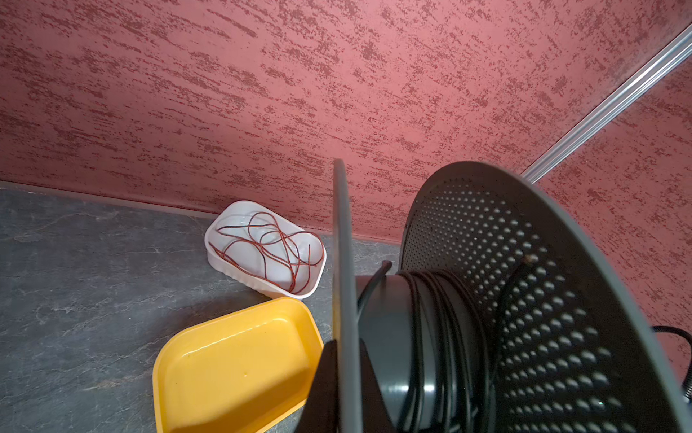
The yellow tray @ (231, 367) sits 41 centimeters from the camera.
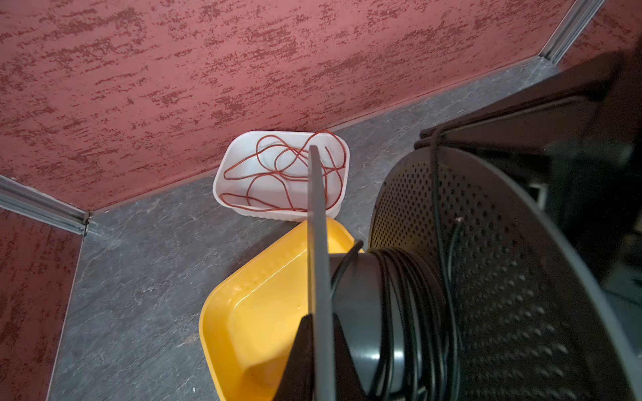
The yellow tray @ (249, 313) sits 37 centimeters from the camera.
